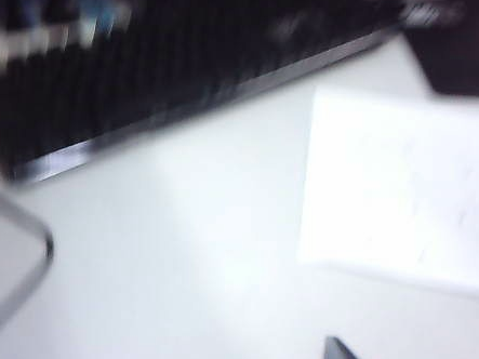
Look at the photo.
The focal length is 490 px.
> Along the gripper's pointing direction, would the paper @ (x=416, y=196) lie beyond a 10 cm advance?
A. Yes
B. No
A
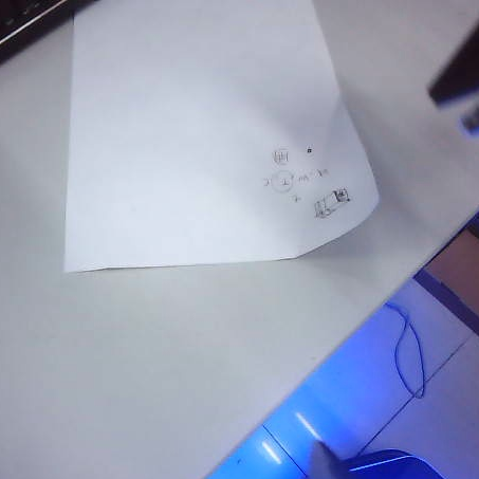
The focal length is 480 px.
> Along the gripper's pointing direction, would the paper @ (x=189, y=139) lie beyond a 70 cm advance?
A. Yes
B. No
B
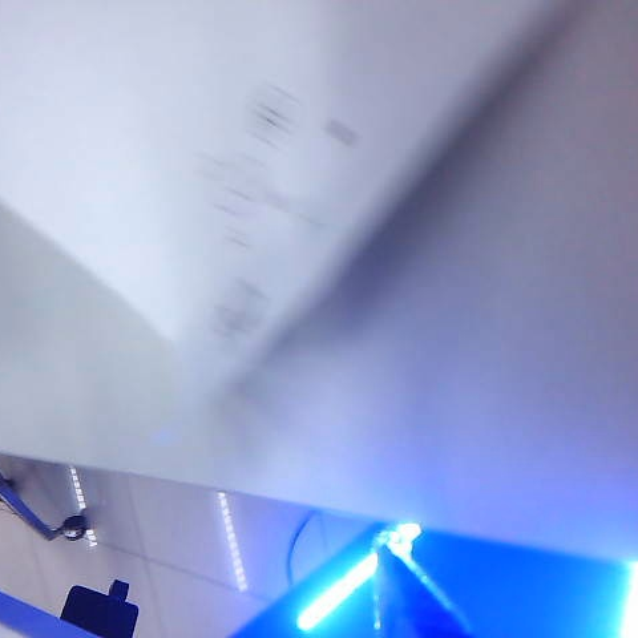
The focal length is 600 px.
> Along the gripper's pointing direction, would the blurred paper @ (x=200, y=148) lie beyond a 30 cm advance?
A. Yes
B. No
B
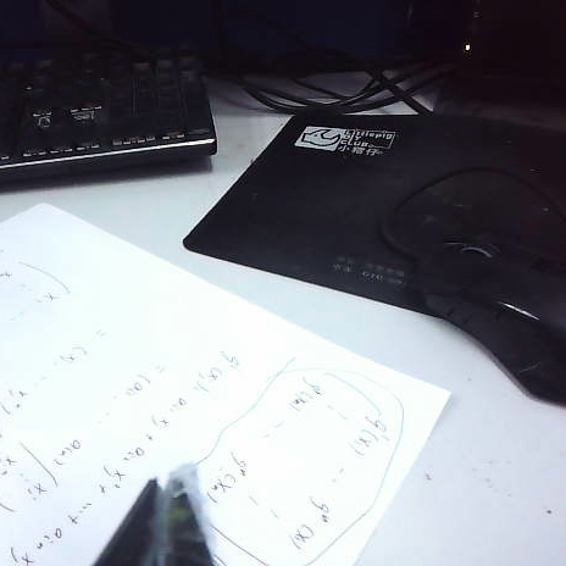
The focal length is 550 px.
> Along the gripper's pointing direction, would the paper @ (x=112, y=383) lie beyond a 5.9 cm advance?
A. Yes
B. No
A
